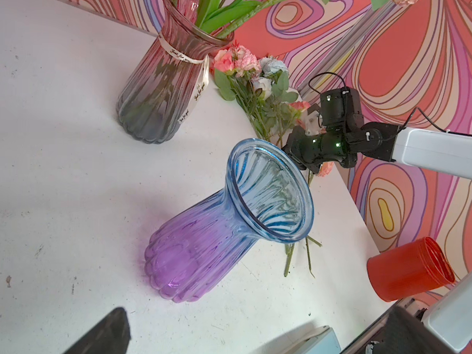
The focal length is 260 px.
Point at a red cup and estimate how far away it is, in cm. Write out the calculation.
Location: (409, 270)
Edge pixels: (370, 282), (445, 258)
Size in pixels = √((445 - 370)² + (282 - 258)²) = 79 px
Physical size ≈ 18.2 cm
Depth = focal length × physical size / size in pixels = 260 × 18.2 / 79 = 59.9 cm
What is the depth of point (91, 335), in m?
0.079
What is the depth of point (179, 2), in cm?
32.1
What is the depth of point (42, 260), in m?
0.287
